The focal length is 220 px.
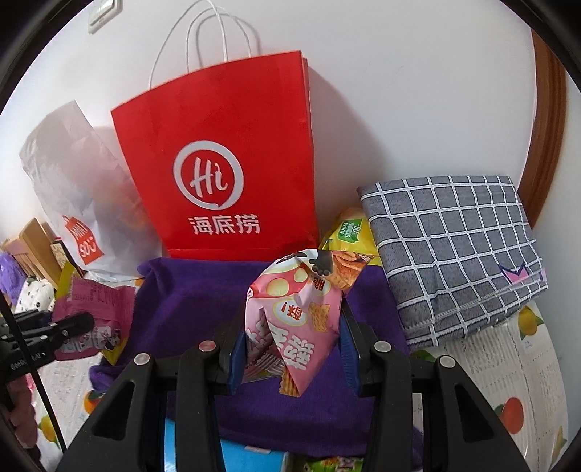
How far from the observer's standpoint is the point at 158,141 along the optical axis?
190 mm

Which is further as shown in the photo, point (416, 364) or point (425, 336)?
point (425, 336)

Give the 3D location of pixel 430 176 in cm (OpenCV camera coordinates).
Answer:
(22.4, -11.7, 30.7)

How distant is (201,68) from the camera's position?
0.144m

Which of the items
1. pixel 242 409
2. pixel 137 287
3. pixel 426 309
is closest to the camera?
pixel 242 409

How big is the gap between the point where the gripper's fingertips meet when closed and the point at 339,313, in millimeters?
37

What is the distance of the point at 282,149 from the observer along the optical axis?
0.200 metres

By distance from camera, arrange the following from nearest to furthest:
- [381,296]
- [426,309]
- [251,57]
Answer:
[251,57] < [426,309] < [381,296]

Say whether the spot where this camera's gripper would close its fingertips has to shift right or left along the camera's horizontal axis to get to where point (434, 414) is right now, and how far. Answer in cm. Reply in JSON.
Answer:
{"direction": "right", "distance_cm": 4.3}

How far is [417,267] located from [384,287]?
4.6cm

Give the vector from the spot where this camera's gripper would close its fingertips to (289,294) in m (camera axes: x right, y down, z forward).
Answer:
(-0.003, -0.016, -0.036)

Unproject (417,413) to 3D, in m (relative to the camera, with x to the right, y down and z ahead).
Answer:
(0.118, 0.162, 0.148)

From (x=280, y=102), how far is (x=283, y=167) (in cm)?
6.6

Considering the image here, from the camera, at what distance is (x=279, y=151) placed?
0.202m

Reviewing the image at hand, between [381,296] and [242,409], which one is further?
[381,296]

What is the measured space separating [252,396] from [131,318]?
0.517 ft

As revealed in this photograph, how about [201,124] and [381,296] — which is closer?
[201,124]

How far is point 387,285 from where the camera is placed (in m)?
0.238

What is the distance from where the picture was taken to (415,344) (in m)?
0.190

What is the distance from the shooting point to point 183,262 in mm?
299

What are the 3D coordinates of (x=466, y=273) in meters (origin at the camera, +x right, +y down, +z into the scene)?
(0.226, 0.035, 0.230)

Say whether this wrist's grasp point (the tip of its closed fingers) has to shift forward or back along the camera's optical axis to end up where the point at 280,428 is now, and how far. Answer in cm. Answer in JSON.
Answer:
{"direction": "forward", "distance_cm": 2.9}

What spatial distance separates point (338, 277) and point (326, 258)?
0.42 inches

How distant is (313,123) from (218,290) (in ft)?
0.878

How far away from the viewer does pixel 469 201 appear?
27.0 cm

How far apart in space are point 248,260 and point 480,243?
345 mm

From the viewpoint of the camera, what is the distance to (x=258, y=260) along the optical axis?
29.3 centimetres
